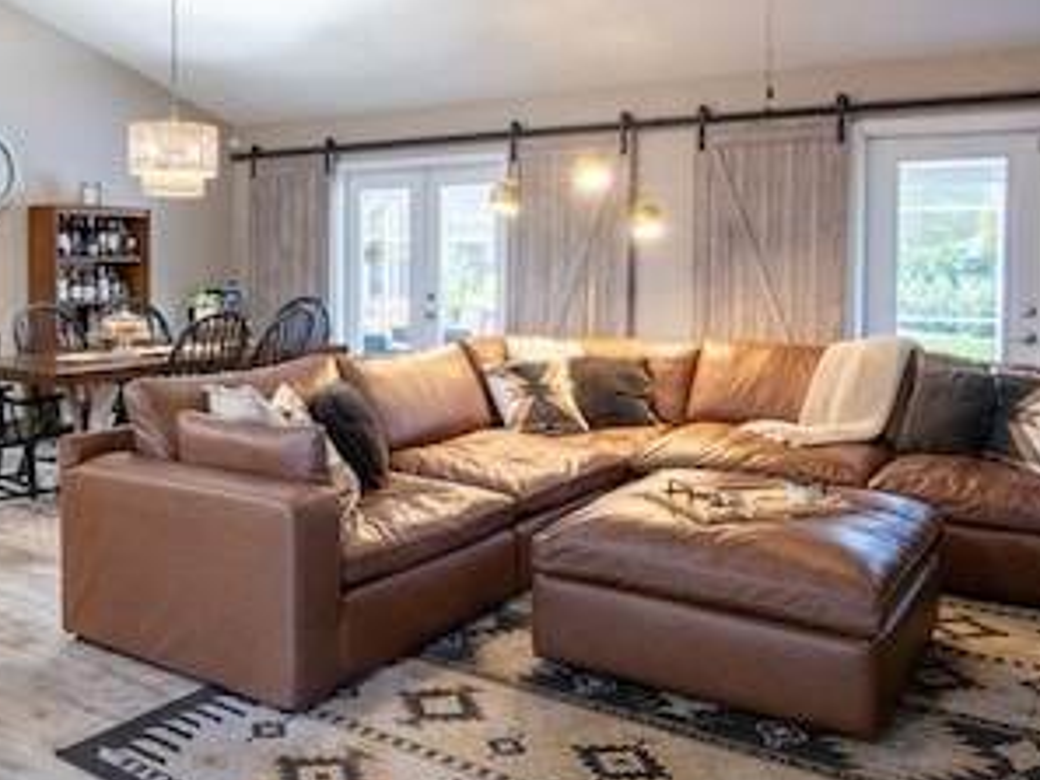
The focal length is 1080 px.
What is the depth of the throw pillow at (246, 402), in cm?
383.4
